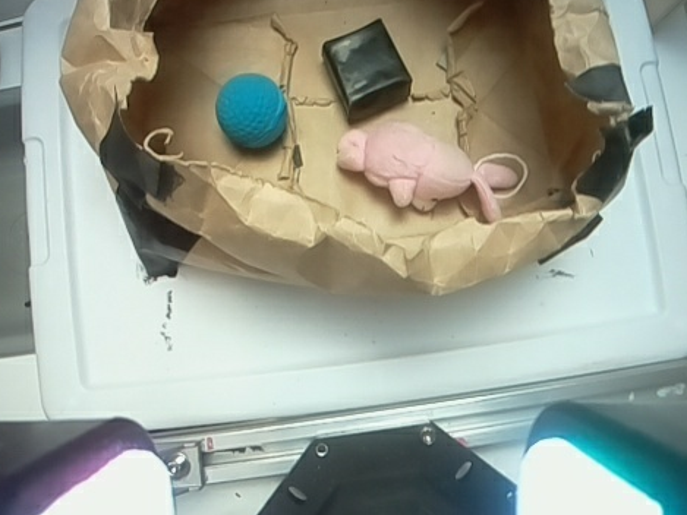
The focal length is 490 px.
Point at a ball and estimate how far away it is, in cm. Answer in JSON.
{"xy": [251, 111], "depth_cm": 28.2}
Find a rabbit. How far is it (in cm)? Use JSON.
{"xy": [412, 164], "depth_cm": 28.7}
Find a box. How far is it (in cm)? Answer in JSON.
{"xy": [368, 66], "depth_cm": 29.2}
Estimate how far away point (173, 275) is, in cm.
31.1
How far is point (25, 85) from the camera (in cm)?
32.6
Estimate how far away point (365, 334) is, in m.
0.307
